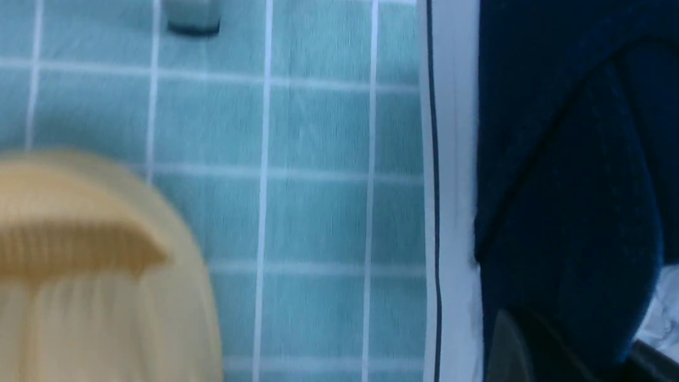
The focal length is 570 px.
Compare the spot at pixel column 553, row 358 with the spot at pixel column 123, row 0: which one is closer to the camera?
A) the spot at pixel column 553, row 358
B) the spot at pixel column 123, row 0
A) the spot at pixel column 553, row 358
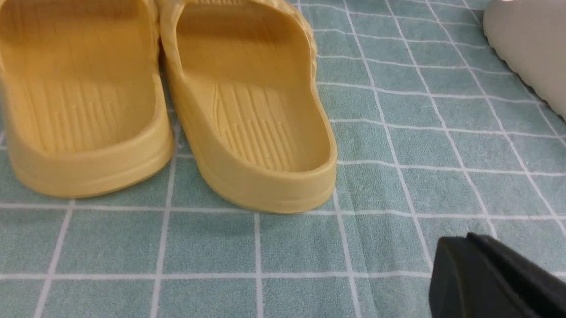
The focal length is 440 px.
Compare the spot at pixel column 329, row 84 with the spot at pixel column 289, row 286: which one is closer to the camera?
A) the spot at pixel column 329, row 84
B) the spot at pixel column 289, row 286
B) the spot at pixel column 289, row 286
